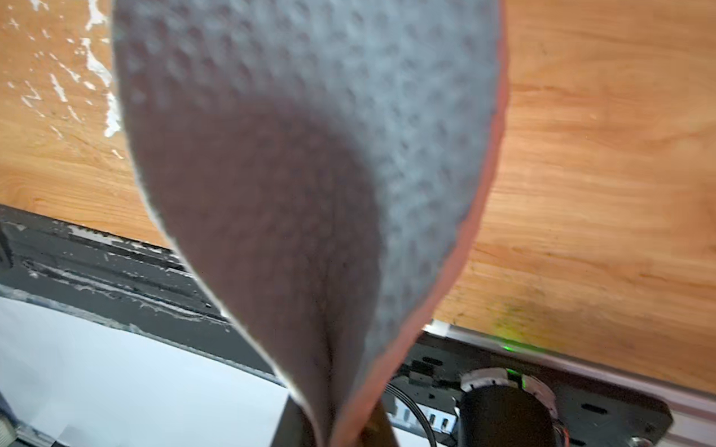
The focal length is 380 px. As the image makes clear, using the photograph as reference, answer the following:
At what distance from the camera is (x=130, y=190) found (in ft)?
0.99

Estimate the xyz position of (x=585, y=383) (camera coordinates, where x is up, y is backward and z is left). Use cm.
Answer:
(-9.6, -27.4, -14.9)

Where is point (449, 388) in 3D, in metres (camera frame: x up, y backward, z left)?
(-0.119, -0.325, -0.071)

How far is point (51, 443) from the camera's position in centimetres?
70.0

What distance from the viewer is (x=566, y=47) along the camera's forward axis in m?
0.18

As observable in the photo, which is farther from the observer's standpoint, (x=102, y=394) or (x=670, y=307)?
(x=102, y=394)

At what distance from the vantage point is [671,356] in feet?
0.85

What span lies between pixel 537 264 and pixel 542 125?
0.280 feet

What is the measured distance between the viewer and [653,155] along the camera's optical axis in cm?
19.6

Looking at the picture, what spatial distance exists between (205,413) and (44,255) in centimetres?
24.5

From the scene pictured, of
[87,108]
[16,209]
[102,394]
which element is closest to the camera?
[87,108]

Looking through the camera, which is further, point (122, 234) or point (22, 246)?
point (22, 246)

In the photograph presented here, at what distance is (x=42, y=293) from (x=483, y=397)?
478 mm

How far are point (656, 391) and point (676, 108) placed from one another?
181mm

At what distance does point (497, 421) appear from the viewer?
0.28m

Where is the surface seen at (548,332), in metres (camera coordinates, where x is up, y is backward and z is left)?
(-0.066, -0.273, -0.126)

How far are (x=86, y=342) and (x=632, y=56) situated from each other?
58.0cm

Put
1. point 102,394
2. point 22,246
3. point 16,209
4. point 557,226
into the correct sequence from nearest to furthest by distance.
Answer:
point 557,226 < point 16,209 < point 22,246 < point 102,394

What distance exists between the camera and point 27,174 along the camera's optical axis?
0.33 meters

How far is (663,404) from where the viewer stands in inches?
10.60

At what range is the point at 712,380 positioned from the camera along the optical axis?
262mm

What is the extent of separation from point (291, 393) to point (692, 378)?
288 mm
